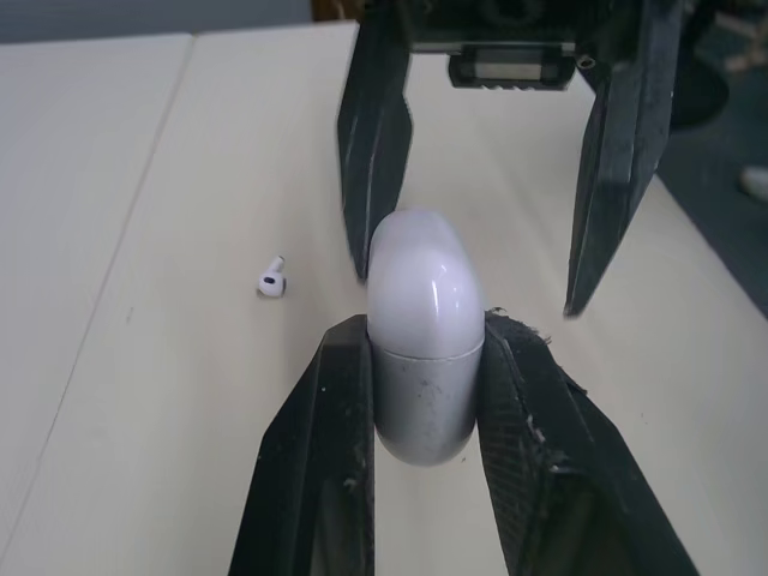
At full length, the case measures close to 1.9 inches.
The real width of the case is roughly 0.7 inches.
From the lens, the case is about 2.9 inches away.
